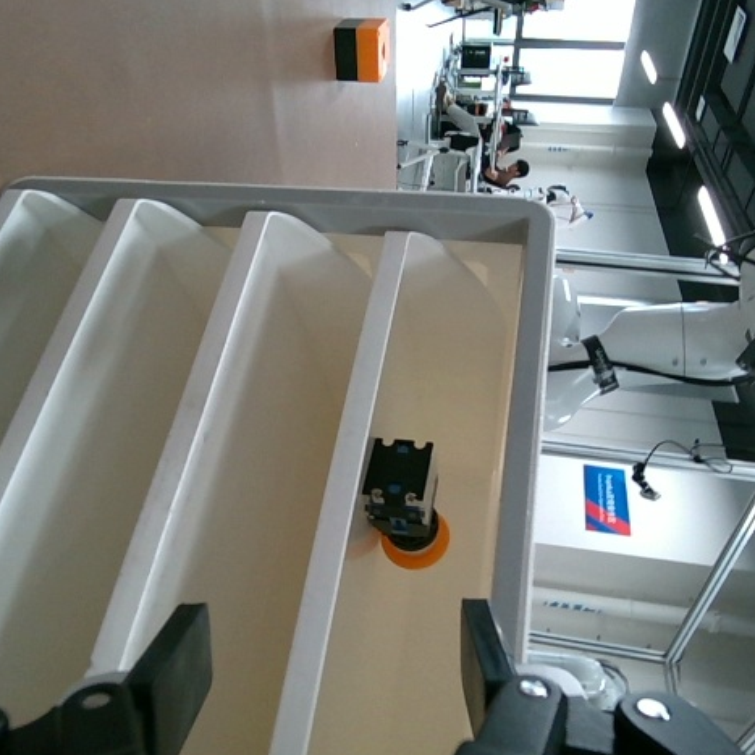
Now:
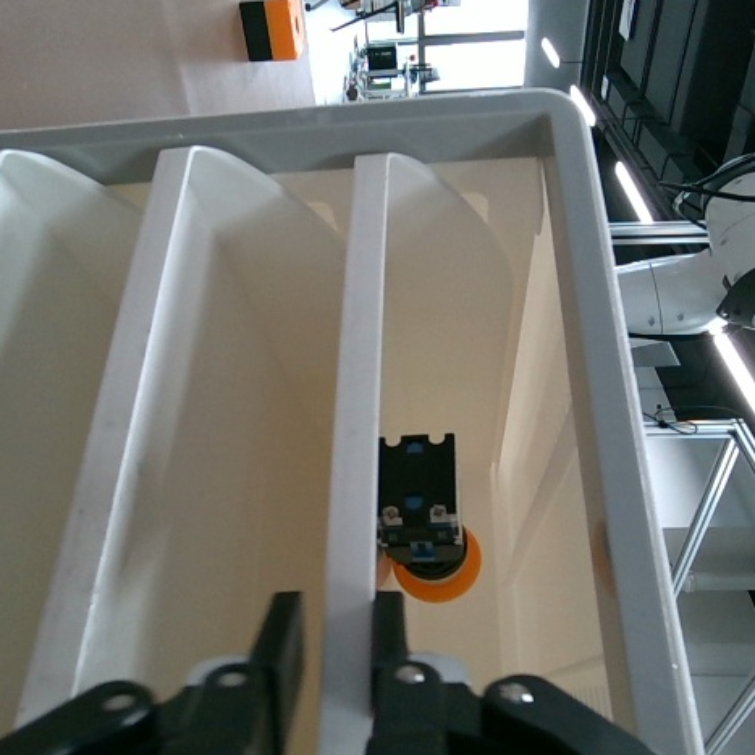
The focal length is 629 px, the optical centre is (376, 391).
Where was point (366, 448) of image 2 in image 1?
[357, 446]
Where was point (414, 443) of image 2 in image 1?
[403, 446]
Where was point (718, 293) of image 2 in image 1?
[740, 345]
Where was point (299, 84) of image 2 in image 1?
[382, 97]
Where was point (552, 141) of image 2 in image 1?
[527, 240]
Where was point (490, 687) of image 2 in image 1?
on the gripper
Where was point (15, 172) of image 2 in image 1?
[145, 214]
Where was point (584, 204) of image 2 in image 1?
[538, 292]
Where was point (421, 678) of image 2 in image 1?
on the gripper
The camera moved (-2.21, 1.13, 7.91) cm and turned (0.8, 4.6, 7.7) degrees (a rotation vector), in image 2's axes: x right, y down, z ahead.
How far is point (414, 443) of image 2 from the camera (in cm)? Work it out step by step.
Same point in image 1: (403, 446)
Lens distortion: small
Without the rotation = (403, 446) rotated by (-0.8, -4.6, -7.7) degrees = (360, 454)
Parallax in x = 360 − 414 = -54 px
Pixels from centre = 360 − 376 = -16 px
Depth = (focal length × move right − pixels from centre × move ahead) ÷ parallax = (629 × (-2.21) − (-16) × 7.91) ÷ (-54) = (-1390.09 − (-126.56)) ÷ (-54) = -1263.53 ÷ (-54) = 23.4 cm
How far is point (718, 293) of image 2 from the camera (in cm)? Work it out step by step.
Same point in image 1: (740, 345)
Lens distortion: small
Without the rotation = (740, 345) rotated by (-0.8, -4.6, -7.7) degrees = (667, 313)
Parallax in x = 667 − 718 = -51 px
Pixels from centre = 667 − 376 = 291 px
Depth = (focal length × move right − pixels from centre × move ahead) ÷ parallax = (629 × (-2.21) − 291 × 7.91) ÷ (-51) = (-1390.09 − 2301.81) ÷ (-51) = -3691.9 ÷ (-51) = 72.4 cm
